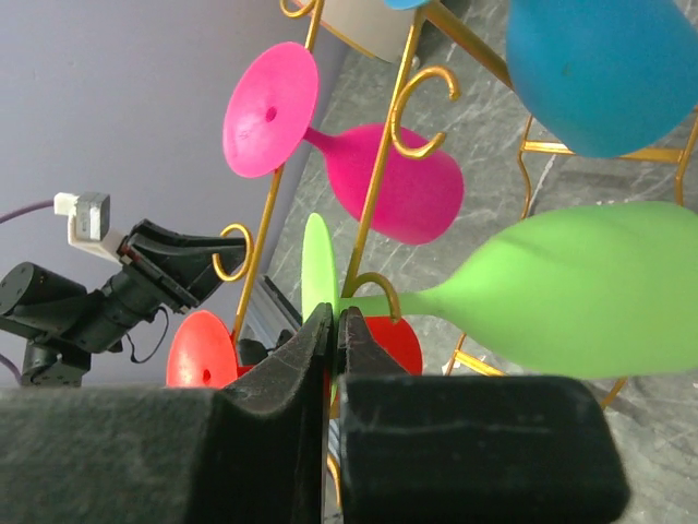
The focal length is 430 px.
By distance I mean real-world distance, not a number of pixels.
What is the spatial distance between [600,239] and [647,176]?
0.292m

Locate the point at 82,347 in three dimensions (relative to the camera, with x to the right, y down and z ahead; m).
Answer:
(-0.301, 0.097, 0.465)

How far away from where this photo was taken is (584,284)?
0.529 ft

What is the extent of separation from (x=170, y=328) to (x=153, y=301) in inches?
18.80

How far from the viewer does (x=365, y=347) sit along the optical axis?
0.329 feet

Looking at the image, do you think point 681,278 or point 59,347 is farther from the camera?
point 59,347

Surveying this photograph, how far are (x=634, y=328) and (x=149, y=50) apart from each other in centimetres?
76.8

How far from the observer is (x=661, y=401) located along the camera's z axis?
35.7 centimetres

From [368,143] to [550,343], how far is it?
170 millimetres

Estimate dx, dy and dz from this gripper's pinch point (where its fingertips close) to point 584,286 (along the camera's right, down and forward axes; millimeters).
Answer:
(89, -6, 12)

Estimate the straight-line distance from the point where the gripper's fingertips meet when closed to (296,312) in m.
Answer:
0.679

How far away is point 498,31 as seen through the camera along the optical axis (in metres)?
0.550

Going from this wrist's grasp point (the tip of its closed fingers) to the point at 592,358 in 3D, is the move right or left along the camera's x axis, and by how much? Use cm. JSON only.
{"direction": "right", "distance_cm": 9.6}

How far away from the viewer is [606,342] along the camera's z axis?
0.535ft

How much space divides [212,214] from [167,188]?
0.321ft

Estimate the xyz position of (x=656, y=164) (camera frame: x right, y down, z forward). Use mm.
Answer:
(274, -87, 389)

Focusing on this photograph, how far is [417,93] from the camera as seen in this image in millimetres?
649

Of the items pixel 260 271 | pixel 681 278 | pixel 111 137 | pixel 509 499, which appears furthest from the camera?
pixel 260 271

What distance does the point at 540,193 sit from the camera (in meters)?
0.471

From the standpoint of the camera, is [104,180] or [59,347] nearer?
[59,347]

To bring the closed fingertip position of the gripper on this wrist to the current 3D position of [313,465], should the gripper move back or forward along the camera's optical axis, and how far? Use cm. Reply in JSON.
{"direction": "back", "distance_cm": 8.7}

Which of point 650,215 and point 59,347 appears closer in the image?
point 650,215

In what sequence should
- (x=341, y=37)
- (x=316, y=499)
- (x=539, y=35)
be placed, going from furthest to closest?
(x=341, y=37) > (x=539, y=35) > (x=316, y=499)

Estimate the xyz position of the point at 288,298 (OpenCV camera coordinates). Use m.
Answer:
(-0.135, 0.078, 0.841)

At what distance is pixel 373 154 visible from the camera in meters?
0.279

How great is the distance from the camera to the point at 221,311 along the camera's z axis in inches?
37.54

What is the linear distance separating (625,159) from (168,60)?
0.679m
